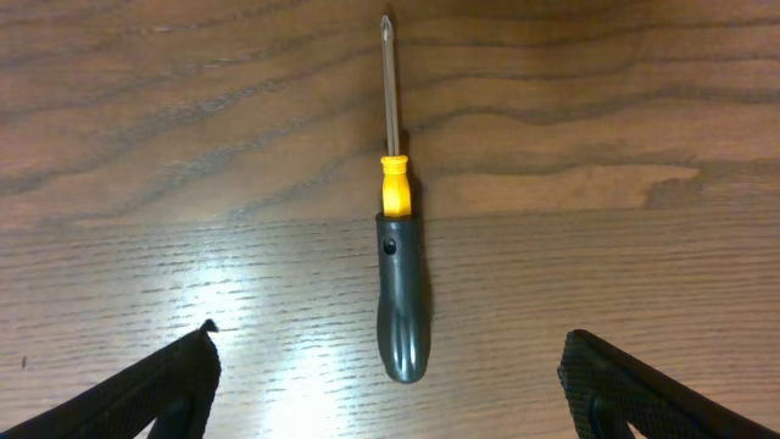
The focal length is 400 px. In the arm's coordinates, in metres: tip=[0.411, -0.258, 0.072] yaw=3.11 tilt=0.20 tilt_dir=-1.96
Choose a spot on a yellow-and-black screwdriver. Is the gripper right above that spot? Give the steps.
Yellow-and-black screwdriver: at (402, 316)
Going straight down, the gripper lands at: (375, 263)
Offset right in the image ≈ 0.011 m
Offset up in the image ≈ -0.023 m
Image right, in the arm's axes = (cos(yaw), sin(yaw)) = (cos(3.11), sin(3.11)) = (-1.000, 0.032)
Image up, in the arm's axes = (-sin(yaw), cos(yaw)) = (-0.032, -1.000)
Move = offset right × image right + offset up × image up = 0.011 × (-1.000, 0.032) + (-0.023) × (-0.032, -1.000) = (-0.010, 0.023) m
Goal = tip + move = (0.411, -0.258) + (-0.010, 0.023) = (0.401, -0.235) m
Distance to move = √((-0.010)² + 0.023²) = 0.025 m
Lined up (within 0.02 m)? 0.025 ≥ 0.02, so no
